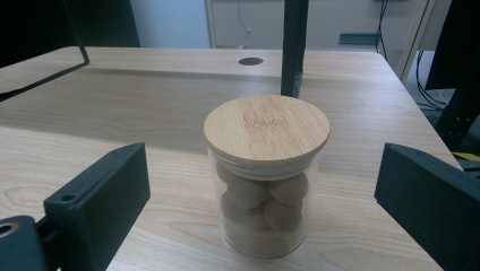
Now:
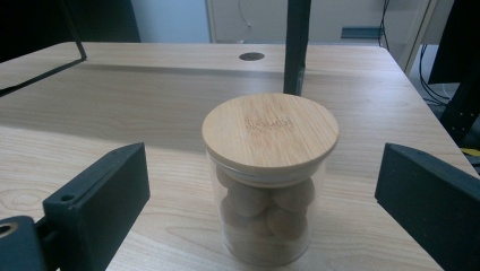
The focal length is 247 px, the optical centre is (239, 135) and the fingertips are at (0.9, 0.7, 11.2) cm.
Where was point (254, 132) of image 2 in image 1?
[252, 129]
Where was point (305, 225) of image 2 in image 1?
[299, 218]
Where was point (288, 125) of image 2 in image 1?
[283, 124]
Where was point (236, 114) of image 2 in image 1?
[235, 114]
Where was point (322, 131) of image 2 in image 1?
[314, 129]
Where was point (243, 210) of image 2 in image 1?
[242, 203]
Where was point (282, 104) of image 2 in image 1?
[278, 105]
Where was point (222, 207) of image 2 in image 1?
[222, 201]
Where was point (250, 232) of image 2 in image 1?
[248, 226]
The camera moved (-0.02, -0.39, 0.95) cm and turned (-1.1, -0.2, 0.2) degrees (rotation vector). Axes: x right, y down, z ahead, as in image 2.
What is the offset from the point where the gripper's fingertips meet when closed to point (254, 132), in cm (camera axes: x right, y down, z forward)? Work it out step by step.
In image 1: (252, 129)
Lens distortion: small
Corrected for the turn = (252, 129) rotated by (1.1, 0.2, -0.2) degrees = (253, 124)
Shift in y = 124 − 132 = -8 px, too small to triangulate
Estimated depth ≈ 12.0 cm
Right of the camera = (x − centre x) × depth / focal length = (254 − 239) × 12.0 / 247 = 0.7 cm
Down from the camera = (y − centre y) × depth / focal length = (132 − 135) × 12.0 / 247 = -0.1 cm
From the fingertips = (right, down, depth) − fingertips = (0.7, -0.1, 12.0) − (0.9, 0.7, 11.2) = (-0.2, -0.8, 0.8) cm
Between the fingers? maybe
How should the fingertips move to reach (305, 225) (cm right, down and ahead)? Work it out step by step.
In image 1: (299, 218)
Lens distortion: small
Corrected for the turn = (299, 218) rotated by (1.1, 0.2, -0.2) degrees = (300, 213)
Shift in y = 213 − 225 = -12 px
Pixels from centre = 213 − 135 = 78 px
Depth = (focal length × move down − pixels from centre × move ahead) / shift = (247 × (-0.39) − 78 × 0.95) / (-12) = (-96.33 − 74.1) / (-12) = -170.43 / (-12) = 14.2 cm
Right of the camera = (x − centre x) × depth / focal length = (305 − 239) × 14.2 / 247 = 3.8 cm
Down from the camera = (y − centre y) × depth / focal length = (225 − 135) × 14.2 / 247 = 5.2 cm
From the fingertips = (right, down, depth) − fingertips = (3.8, 5.2, 14.2) − (0.9, 0.7, 11.2) = (2.9, 4.5, 3.0) cm
Between the fingers? no
